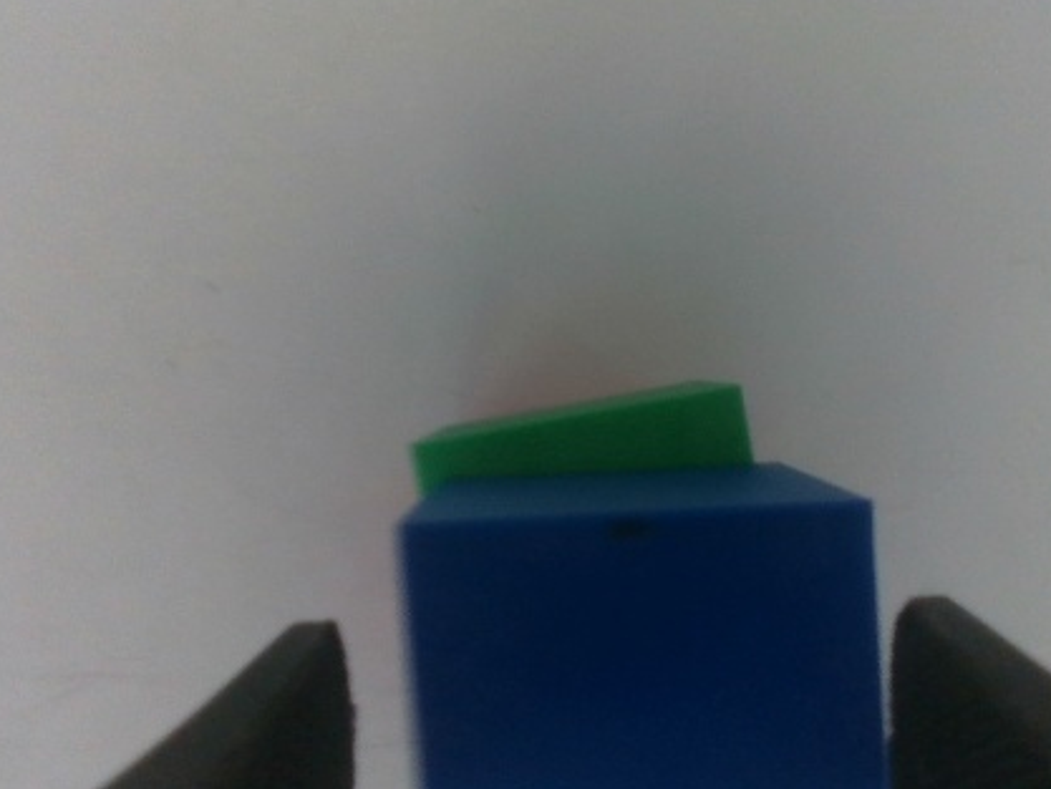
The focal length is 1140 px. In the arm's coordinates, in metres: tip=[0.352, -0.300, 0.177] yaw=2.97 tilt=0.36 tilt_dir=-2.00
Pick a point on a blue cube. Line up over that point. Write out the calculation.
Blue cube: pixel (643, 684)
Going straight down, the gripper lands at: (631, 703)
Gap right in the image ≈ 0.000 m
Gap up in the image ≈ 0.004 m
Image right, in the arm's axes = (cos(yaw), sin(yaw)) = (cos(2.97), sin(2.97)) = (-0.985, 0.171)
Image up, in the arm's axes = (-sin(yaw), cos(yaw)) = (-0.171, -0.985)
Move = gap right * image right + gap up * image up = 0.000 * (-0.985, 0.171) + 0.004 * (-0.171, -0.985) = (-0.001, -0.004) m
Target = tip + move = (0.352, -0.300) + (-0.001, -0.004) = (0.351, -0.304) m
Distance to move = sqrt((-0.001)^2 + (-0.004)^2) = 0.004 m
Lined up already (within 0.02 m)? 0.004 < 0.02, so yes
